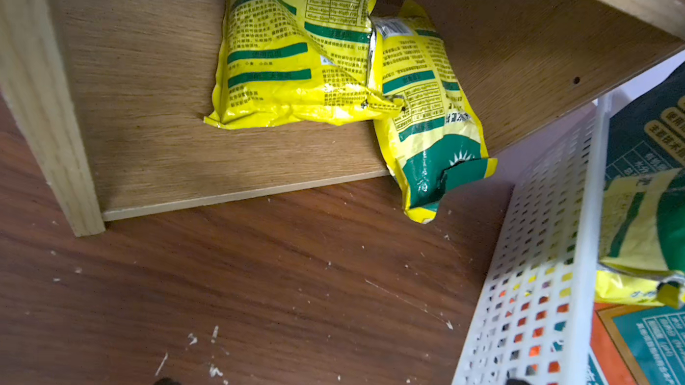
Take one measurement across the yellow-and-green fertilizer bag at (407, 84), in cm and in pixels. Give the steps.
Actual size: about 12.9 cm
Endpoints: (379, 18), (452, 189)
Size in pixels = sqrt((452 - 379)^2 + (189 - 18)^2) = 186 px
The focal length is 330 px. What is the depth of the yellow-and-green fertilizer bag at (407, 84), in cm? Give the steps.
Distance = focal length * actual size / size in pixels = 330 * 12.9 / 186 = 22.9 cm
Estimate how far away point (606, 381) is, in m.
0.210
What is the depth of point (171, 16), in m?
0.193
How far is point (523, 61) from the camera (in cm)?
26.9
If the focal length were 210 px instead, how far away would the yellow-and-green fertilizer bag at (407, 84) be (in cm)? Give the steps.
Distance = focal length * actual size / size in pixels = 210 * 12.9 / 186 = 14.6 cm
